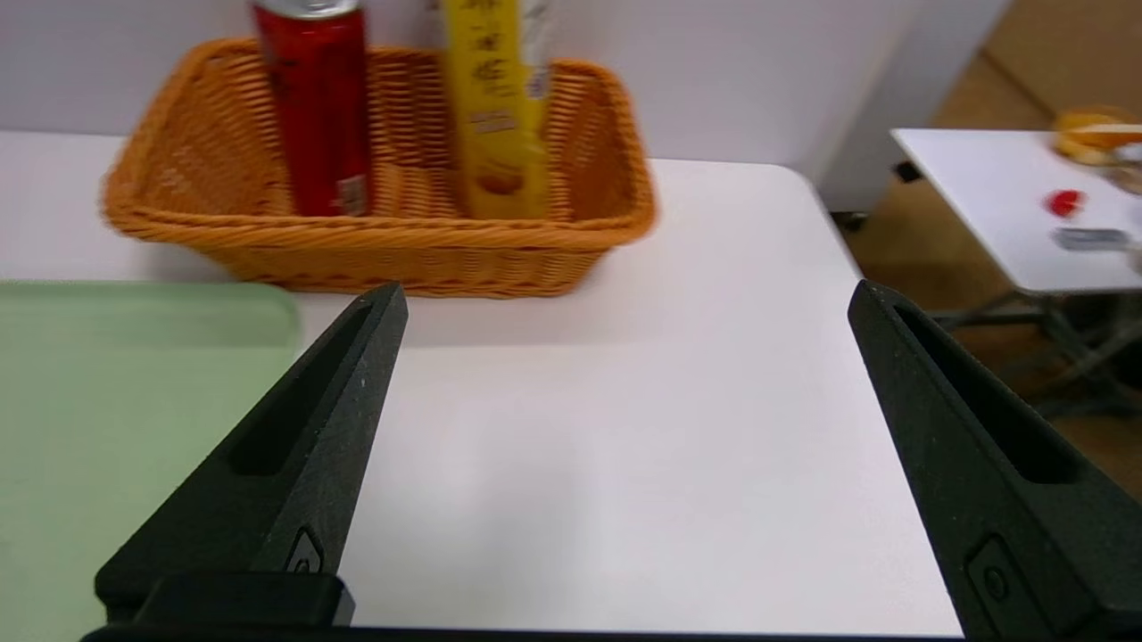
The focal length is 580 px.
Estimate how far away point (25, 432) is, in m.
0.30
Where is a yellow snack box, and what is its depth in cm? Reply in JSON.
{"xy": [493, 28], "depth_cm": 32.0}
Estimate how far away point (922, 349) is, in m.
0.10
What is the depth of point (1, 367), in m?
0.32
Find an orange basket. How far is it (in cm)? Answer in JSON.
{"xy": [196, 190], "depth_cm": 35.0}
